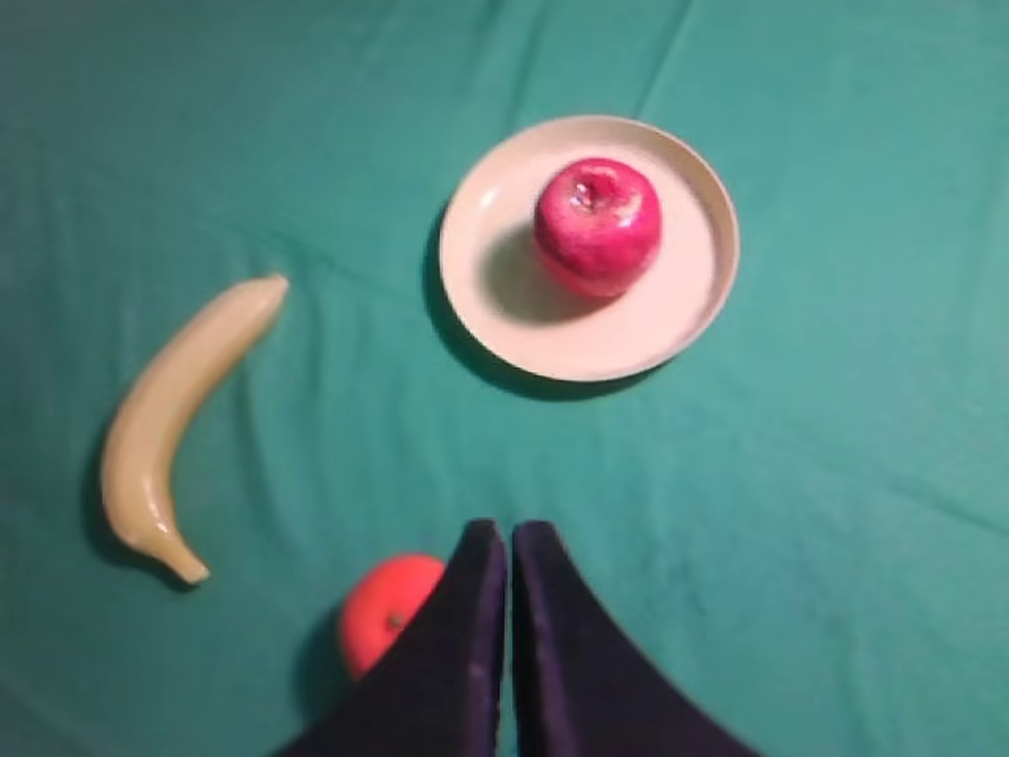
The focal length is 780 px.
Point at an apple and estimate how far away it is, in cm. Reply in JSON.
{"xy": [596, 221], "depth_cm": 43.8}
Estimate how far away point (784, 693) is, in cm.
39.4
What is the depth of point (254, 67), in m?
0.615
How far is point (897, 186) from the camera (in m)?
0.492
